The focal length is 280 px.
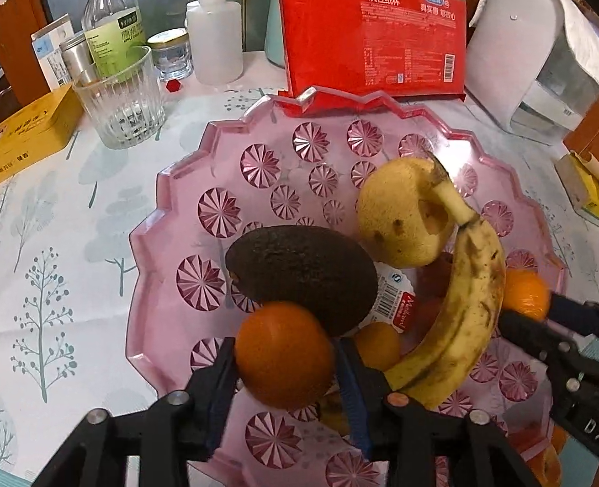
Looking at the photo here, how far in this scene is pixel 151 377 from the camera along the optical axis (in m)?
0.09

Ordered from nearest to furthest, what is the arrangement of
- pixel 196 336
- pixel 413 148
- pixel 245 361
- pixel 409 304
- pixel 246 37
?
pixel 245 361 → pixel 196 336 → pixel 409 304 → pixel 413 148 → pixel 246 37

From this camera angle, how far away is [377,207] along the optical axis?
15.6 cm

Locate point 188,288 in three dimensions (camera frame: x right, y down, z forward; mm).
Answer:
(-53, 21, 125)

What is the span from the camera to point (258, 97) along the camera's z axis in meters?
0.28

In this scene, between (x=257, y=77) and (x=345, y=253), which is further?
(x=257, y=77)

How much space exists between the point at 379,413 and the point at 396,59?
315mm

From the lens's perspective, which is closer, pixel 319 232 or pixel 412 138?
pixel 319 232

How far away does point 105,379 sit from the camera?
136 mm

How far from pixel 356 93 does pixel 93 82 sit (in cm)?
32.6

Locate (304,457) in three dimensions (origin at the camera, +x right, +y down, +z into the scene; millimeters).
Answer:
(3, 93, 98)

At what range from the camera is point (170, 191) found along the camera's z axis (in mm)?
131

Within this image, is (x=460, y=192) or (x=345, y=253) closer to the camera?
(x=345, y=253)

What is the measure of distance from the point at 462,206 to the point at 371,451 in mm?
118

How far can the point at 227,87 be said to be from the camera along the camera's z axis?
294 mm

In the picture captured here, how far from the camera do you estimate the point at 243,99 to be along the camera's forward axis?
280 mm

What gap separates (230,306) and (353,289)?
0.208 feet

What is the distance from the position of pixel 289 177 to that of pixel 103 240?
153mm

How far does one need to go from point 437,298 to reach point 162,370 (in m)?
0.18

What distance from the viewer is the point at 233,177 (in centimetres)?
16.2

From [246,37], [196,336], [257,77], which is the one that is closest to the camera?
[196,336]

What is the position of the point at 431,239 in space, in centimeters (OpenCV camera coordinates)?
(7.7, -0.4, 15.1)

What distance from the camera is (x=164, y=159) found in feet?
0.75
